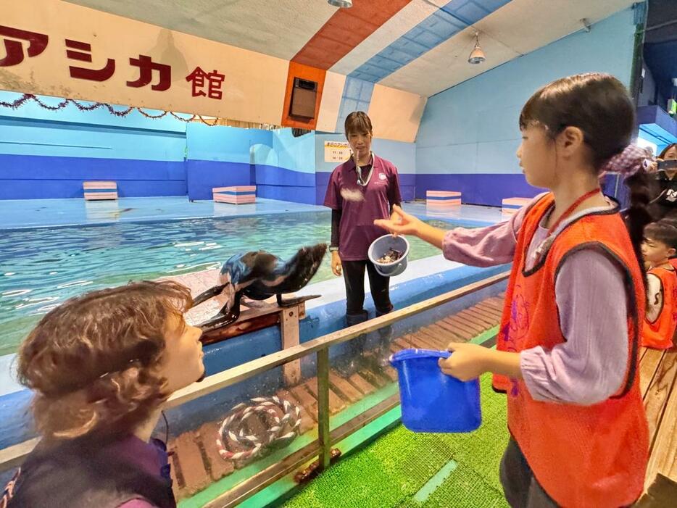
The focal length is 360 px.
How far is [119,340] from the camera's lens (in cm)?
63

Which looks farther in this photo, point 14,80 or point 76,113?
point 76,113

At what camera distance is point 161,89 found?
5.84 metres

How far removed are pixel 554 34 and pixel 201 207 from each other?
10.7 m

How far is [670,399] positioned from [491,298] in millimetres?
1616

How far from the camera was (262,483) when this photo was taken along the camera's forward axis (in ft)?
5.01

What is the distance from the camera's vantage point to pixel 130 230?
7070 millimetres

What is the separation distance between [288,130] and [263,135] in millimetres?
2626

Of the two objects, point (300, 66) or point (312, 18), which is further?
point (300, 66)

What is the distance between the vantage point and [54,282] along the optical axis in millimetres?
4059

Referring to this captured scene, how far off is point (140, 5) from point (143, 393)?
6.30m

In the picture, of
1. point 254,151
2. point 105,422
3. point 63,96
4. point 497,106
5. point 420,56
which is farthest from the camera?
point 254,151

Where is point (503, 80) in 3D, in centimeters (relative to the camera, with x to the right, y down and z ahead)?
(493, -518, 1071)

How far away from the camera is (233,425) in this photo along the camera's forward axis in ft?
6.13

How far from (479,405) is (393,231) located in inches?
27.3

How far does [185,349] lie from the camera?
0.74 meters

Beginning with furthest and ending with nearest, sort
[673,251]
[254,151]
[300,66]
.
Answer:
[254,151]
[300,66]
[673,251]

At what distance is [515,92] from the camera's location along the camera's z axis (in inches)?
412

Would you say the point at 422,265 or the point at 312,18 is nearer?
the point at 422,265

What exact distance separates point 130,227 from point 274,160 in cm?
778

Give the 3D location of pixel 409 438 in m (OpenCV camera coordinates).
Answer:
(0.37, 0.96, 1.87)

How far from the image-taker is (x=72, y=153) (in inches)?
514

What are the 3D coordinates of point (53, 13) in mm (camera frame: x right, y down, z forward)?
(-3706, -3127, 4656)
